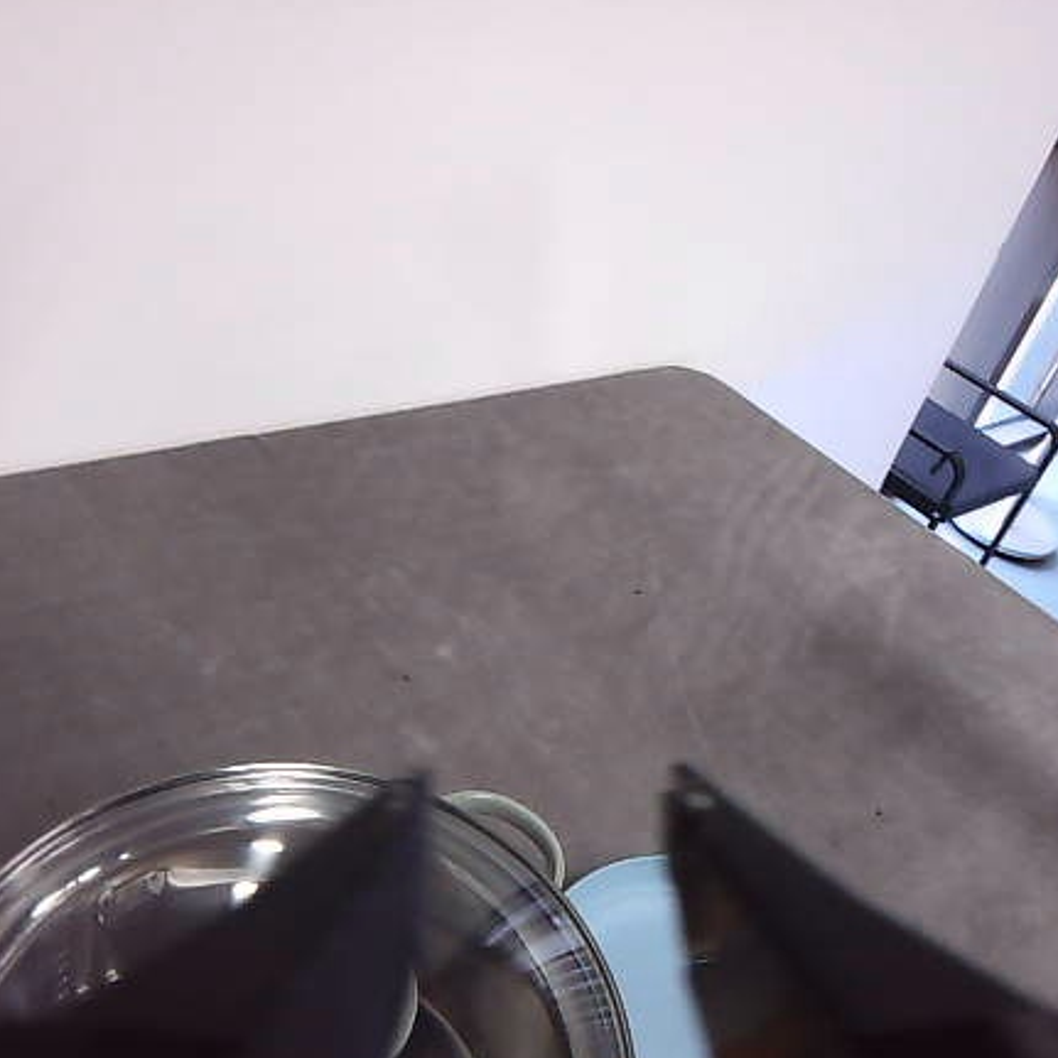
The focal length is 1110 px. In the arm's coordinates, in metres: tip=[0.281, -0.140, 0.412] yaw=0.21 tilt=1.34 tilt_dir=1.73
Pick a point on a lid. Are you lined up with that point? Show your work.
Lid: at (190, 899)
Where the gripper would land if lowered vertically: below the picture
Offset right in the picture: about -0.078 m
Offset up in the picture: about 0.191 m
Picture right, in the arm's axes = (cos(yaw), sin(yaw)) = (cos(0.21), sin(0.21)) = (0.978, 0.208)
Picture up, in the arm's axes = (-sin(yaw), cos(yaw)) = (-0.208, 0.978)
Move = offset right * picture right + offset up * picture up = -0.078 * (0.978, 0.208) + 0.191 * (-0.208, 0.978) = (-0.116, 0.171) m
Goal = tip + move = (0.281, -0.140) + (-0.116, 0.171) = (0.165, 0.031) m
Distance to move = sqrt((-0.116)^2 + 0.171^2) = 0.207 m
Lined up (within 0.02 m)? 0.207 >= 0.02, so no
